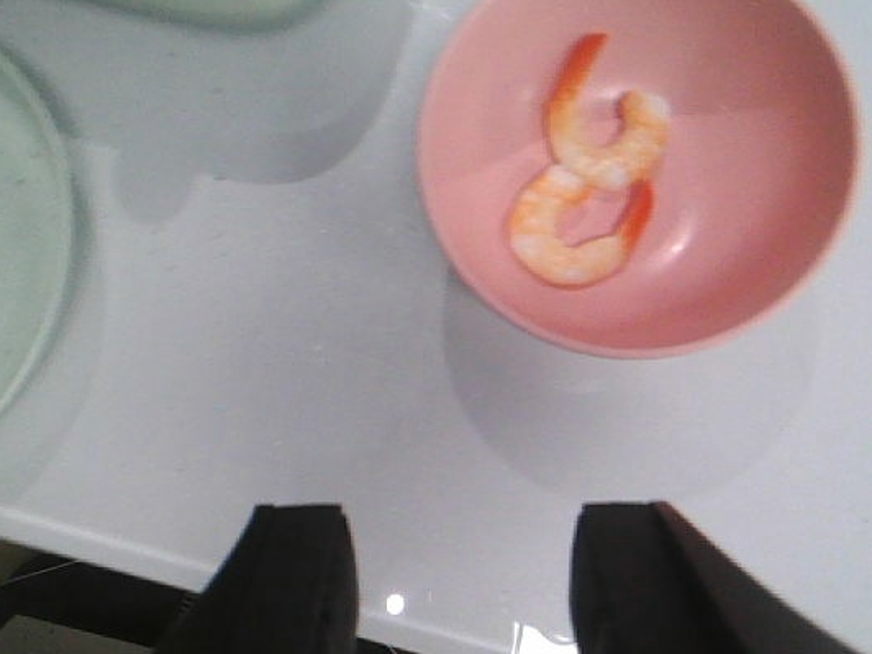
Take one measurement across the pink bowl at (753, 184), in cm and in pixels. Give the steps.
True size ≈ 13.3 cm
Edge pixels: (420, 164), (854, 164)
Size in pixels = 854 - 420 = 434 px
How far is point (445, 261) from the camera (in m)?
0.307
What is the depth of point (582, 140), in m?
0.297
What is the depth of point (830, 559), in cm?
28.9
